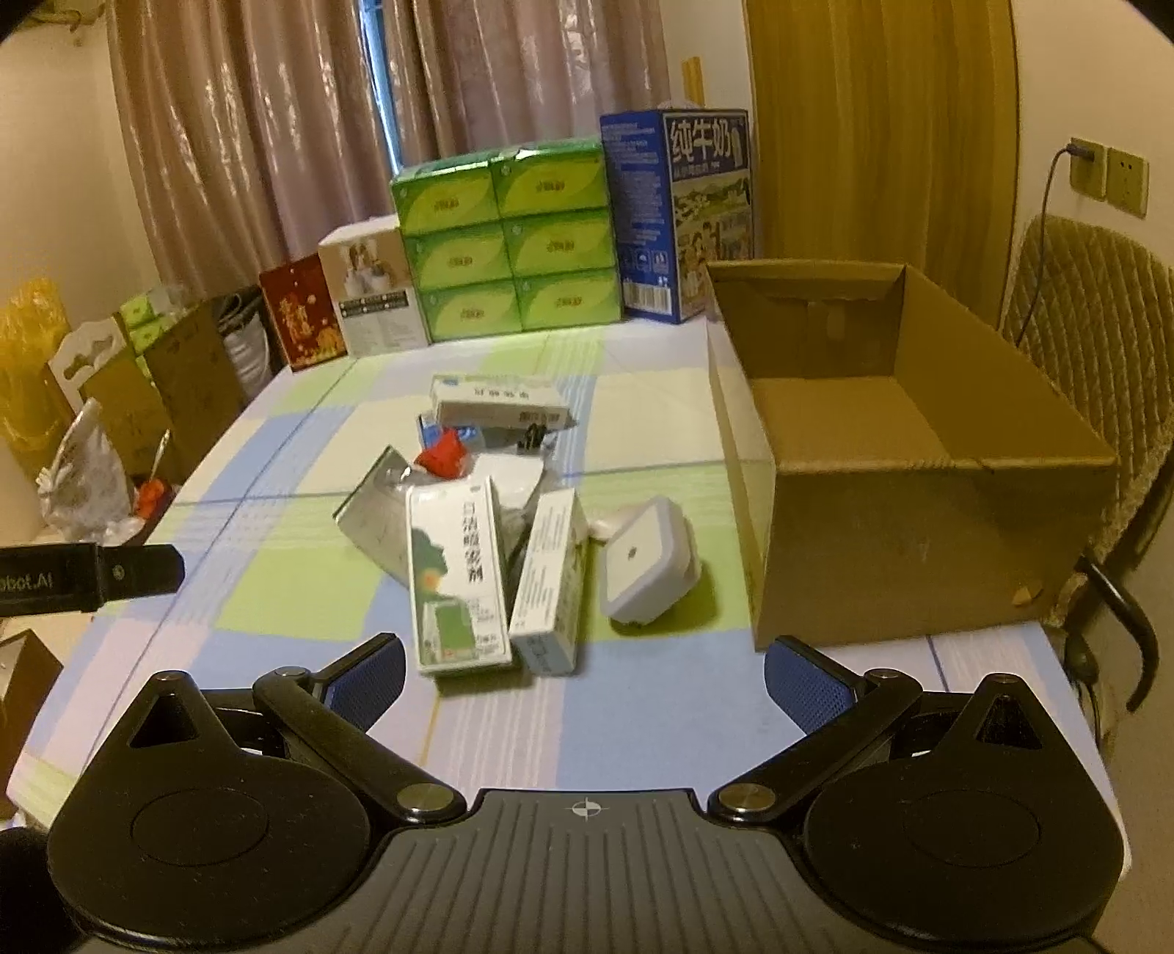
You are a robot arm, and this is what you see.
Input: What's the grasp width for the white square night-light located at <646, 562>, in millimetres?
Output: about 74 mm
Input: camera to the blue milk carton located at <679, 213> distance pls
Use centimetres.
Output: about 58.4 cm
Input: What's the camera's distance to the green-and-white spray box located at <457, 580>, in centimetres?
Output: about 31.9 cm
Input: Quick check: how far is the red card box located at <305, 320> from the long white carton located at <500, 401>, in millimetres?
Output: about 406 mm
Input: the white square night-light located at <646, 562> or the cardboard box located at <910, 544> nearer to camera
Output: the cardboard box
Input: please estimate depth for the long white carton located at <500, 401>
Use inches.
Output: about 18.8 in
